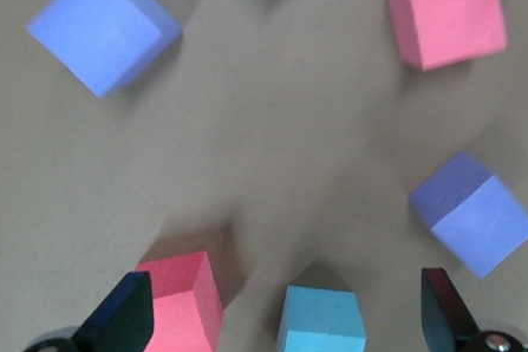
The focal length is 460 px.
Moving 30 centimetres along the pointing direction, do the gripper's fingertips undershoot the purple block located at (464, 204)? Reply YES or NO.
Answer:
NO
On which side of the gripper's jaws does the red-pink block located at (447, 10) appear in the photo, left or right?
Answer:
right
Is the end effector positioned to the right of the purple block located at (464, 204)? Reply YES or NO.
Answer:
NO
